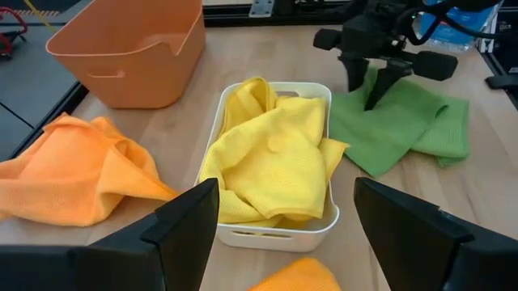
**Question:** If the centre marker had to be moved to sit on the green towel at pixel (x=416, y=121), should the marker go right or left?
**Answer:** right

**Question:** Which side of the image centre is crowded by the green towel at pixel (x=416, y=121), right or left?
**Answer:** right

